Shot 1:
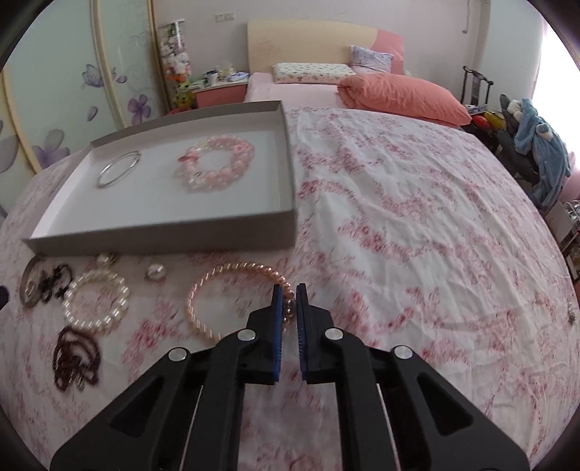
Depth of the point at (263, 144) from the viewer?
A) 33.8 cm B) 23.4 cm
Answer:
B
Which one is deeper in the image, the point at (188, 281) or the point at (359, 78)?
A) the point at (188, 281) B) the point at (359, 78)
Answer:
B
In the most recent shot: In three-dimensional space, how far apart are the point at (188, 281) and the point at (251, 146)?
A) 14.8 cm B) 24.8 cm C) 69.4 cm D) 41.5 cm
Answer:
A
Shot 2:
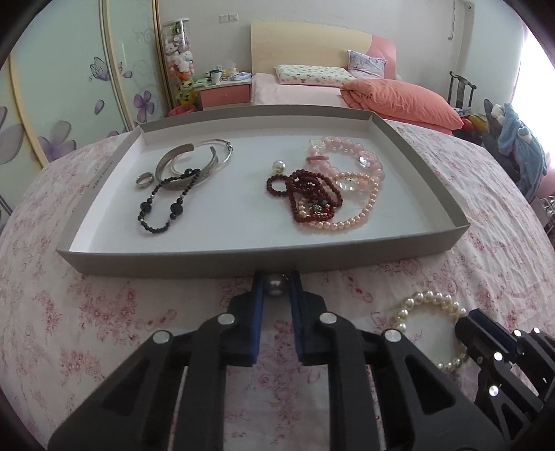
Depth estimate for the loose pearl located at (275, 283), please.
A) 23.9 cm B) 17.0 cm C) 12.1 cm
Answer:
C
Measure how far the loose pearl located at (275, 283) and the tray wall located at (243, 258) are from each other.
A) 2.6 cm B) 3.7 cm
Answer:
A
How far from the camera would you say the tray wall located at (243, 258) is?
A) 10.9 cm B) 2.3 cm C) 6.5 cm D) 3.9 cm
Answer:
A
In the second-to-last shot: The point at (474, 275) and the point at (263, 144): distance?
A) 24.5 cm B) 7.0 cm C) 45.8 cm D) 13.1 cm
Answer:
A
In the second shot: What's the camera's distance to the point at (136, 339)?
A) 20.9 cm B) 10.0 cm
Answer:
B
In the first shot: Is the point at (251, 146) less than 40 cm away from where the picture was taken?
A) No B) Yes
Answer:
B
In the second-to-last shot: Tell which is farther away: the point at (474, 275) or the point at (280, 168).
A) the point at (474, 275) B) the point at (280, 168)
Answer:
B
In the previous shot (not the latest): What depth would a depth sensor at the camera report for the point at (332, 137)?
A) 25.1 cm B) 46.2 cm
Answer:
A
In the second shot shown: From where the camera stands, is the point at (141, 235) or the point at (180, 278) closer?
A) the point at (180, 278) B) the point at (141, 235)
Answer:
A
